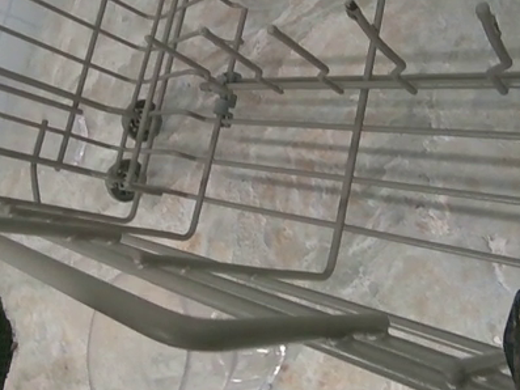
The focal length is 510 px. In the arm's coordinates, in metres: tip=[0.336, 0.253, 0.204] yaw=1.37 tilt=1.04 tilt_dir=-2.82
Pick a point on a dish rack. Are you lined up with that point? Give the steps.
Dish rack: pixel (146, 53)
Going straight down, the gripper lands at: (371, 325)
Gap right in the image ~ -0.261 m
Gap up in the image ~ 0.234 m
Image right, in the arm's axes = (cos(yaw), sin(yaw)) = (cos(1.37), sin(1.37)) = (0.199, 0.980)
Image up, in the arm's axes = (-sin(yaw), cos(yaw)) = (-0.980, 0.199)
Move = gap right * image right + gap up * image up = -0.261 * (0.199, 0.980) + 0.234 * (-0.980, 0.199) = (-0.281, -0.209) m
New position = tip + move = (0.336, 0.253) + (-0.281, -0.209) = (0.055, 0.044) m
Length of the move = sqrt((-0.281)**2 + (-0.209)**2) = 0.350 m
Lined up (within 0.02 m)? 0.350 >= 0.02, so no
